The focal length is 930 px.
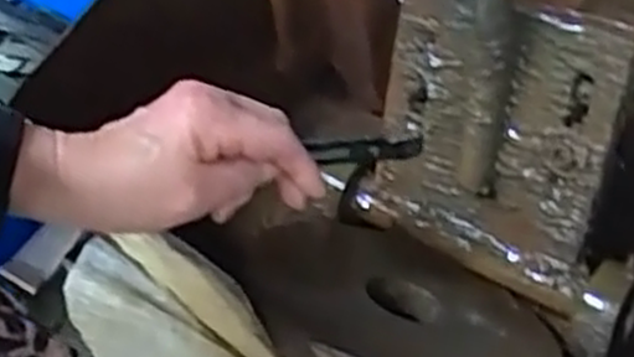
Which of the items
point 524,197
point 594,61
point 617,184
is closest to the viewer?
point 594,61

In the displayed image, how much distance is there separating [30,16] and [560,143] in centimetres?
50.9

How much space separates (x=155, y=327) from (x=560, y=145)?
0.270 meters

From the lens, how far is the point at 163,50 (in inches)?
29.31

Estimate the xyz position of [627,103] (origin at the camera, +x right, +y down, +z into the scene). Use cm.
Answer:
(17.7, -4.3, 52.4)

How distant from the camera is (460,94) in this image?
0.571 m

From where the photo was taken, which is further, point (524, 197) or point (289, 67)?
point (289, 67)

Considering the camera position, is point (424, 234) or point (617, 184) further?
point (617, 184)

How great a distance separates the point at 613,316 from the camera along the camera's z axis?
558 mm

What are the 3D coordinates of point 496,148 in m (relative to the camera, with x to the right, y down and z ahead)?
(0.108, -0.018, 0.558)

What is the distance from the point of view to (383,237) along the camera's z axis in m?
0.644

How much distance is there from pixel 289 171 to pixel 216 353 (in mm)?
149

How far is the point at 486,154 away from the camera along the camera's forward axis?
562mm

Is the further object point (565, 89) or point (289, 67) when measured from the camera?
point (289, 67)

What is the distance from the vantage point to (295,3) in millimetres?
685

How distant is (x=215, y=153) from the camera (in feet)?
1.497

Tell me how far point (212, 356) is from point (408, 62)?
0.219m

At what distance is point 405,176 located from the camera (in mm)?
629

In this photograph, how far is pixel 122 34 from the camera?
756 millimetres

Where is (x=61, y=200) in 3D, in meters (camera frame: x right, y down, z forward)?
(-0.120, 0.010, 0.450)

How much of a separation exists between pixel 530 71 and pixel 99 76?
1.273 ft

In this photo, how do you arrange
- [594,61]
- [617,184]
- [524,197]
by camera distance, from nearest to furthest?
[594,61], [524,197], [617,184]

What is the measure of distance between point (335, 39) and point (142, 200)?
0.311 m
